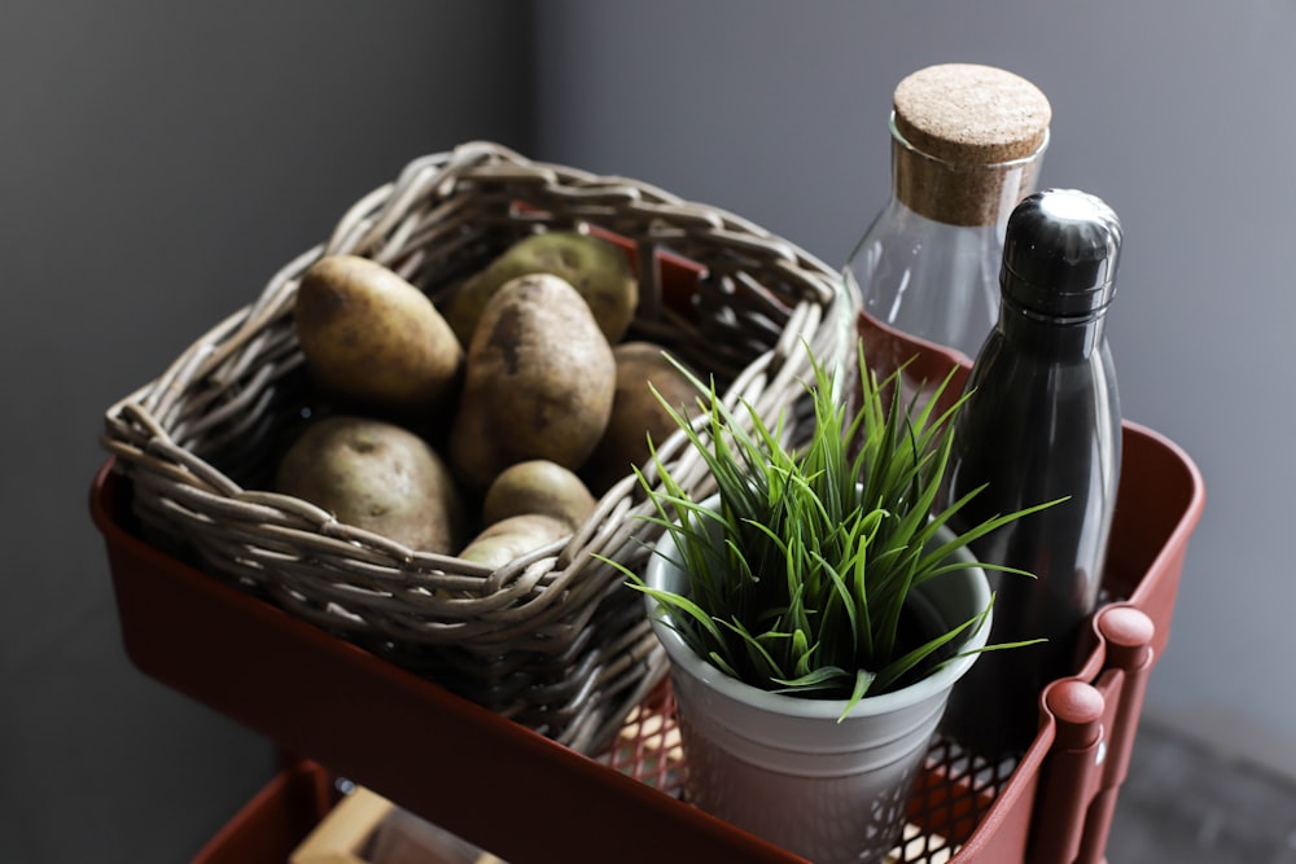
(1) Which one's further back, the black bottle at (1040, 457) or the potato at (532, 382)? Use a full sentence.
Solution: Measured from the camera, the farther of the black bottle at (1040, 457) and the potato at (532, 382) is the potato.
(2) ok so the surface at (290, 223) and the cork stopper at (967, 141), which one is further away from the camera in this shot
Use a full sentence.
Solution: Of the pair the surface at (290, 223) and the cork stopper at (967, 141), the one farther out is the surface at (290, 223).
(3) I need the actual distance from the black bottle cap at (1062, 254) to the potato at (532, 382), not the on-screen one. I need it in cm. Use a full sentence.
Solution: From the black bottle cap at (1062, 254) to the potato at (532, 382) it is 29.1cm.
